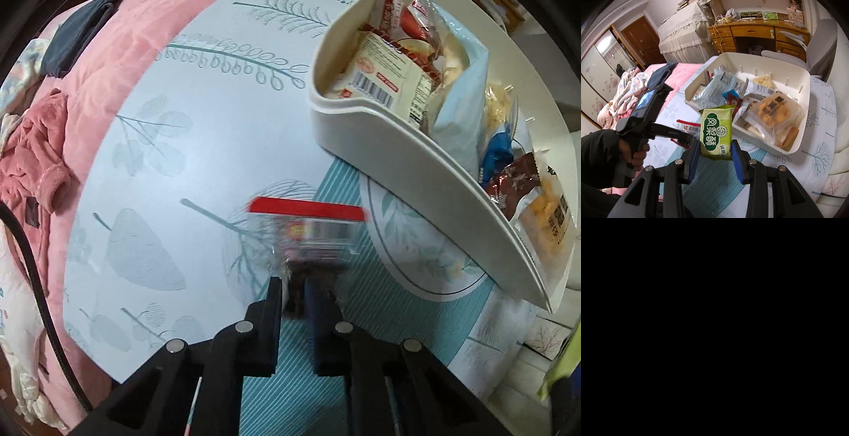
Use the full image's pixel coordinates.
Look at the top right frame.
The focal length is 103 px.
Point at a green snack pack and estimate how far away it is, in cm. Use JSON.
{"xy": [717, 131], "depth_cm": 11.9}
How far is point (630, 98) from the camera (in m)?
0.812
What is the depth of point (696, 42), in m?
1.170
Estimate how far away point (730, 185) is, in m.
0.203
